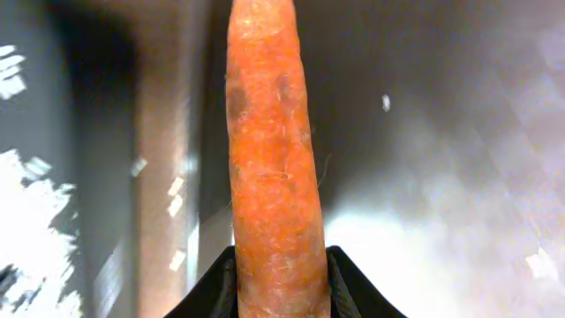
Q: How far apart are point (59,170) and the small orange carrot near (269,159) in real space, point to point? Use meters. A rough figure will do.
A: 0.08 meters
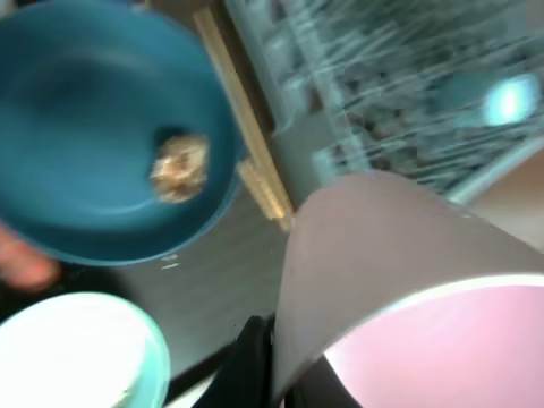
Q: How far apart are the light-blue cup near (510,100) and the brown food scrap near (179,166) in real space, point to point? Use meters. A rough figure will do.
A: 0.38 meters
